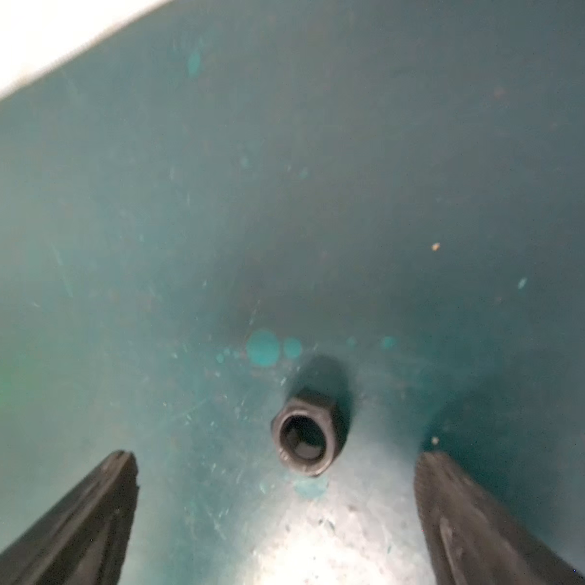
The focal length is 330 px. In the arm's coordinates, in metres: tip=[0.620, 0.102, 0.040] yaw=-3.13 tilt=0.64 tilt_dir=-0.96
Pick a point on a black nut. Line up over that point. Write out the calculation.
Black nut: pixel (307, 427)
Going straight down, the gripper lands at: (283, 454)
Offset right in the image ≈ 0.007 m
Offset up in the image ≈ 0.008 m
Image right, in the arm's axes = (cos(yaw), sin(yaw)) = (cos(-3.13), sin(-3.13)) = (-1.000, -0.012)
Image up, in the arm's axes = (-sin(yaw), cos(yaw)) = (0.012, -1.000)
Move = offset right × image right + offset up × image up = 0.007 × (-1.000, -0.012) + 0.008 × (0.012, -1.000) = (-0.007, -0.008) m
Target = tip + move = (0.620, 0.102) + (-0.007, -0.008) = (0.613, 0.094) m
Length of the move = √((-0.007)² + (-0.008)²) = 0.011 m
Lined up to begin with (within 0.02 m)? 0.011 < 0.02, so yes
